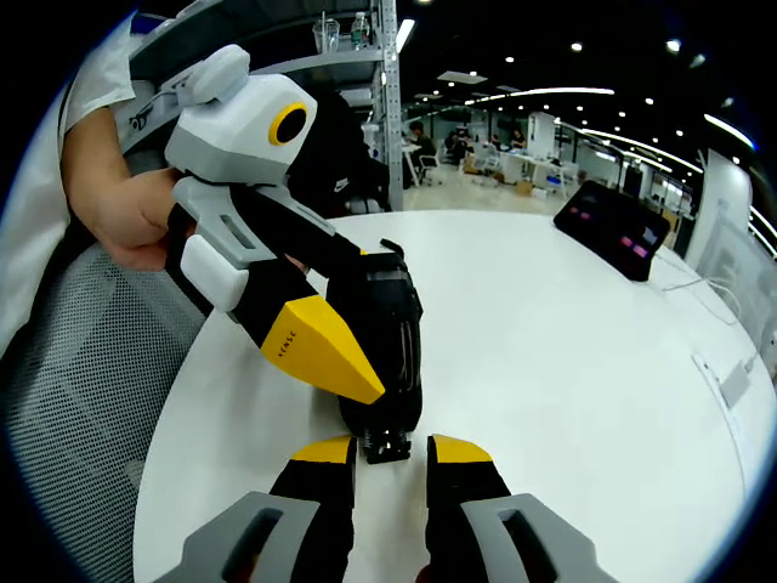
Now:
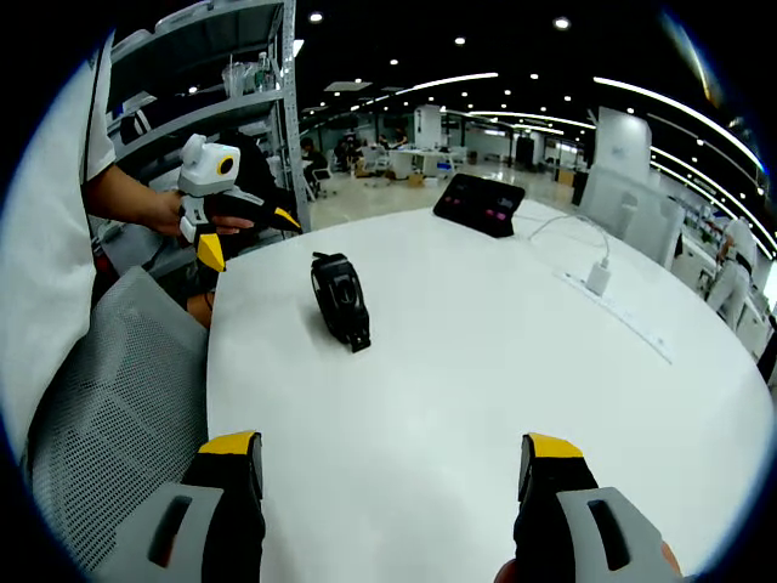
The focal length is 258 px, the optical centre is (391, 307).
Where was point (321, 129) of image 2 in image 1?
[433, 118]
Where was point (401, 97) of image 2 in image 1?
[516, 100]
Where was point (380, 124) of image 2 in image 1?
[494, 124]
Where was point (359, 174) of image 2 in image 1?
[468, 169]
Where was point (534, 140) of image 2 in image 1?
[643, 172]
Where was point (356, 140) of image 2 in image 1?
[468, 134]
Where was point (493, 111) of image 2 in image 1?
[606, 132]
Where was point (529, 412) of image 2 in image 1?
out of view
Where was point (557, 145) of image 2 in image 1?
[664, 182]
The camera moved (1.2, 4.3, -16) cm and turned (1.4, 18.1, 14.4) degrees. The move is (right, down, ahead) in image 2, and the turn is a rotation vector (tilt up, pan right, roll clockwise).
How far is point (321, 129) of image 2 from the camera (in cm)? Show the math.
Match in image 1: (433, 118)
Lens distortion: too large to triangulate
Estimated depth ≈ 461.1 cm
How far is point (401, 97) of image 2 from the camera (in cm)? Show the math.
Match in image 1: (516, 100)
Lens distortion: too large to triangulate
Estimated depth ≈ 437.4 cm
